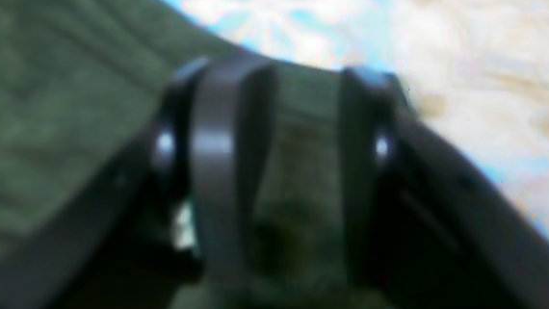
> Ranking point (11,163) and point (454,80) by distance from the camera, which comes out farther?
point (11,163)
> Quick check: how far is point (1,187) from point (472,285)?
17.6cm
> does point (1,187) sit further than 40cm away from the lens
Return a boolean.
false
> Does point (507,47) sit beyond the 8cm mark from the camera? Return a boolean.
true
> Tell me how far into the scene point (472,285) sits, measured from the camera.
6.8cm
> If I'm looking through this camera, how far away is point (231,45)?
18.6cm
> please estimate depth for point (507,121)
15.5cm
